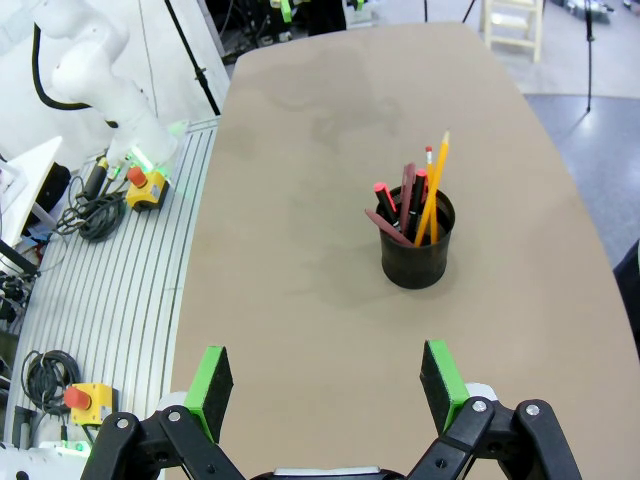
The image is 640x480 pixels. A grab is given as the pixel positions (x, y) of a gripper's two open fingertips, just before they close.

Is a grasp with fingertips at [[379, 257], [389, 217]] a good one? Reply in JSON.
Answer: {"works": true}

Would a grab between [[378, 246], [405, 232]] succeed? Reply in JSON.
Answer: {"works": true}

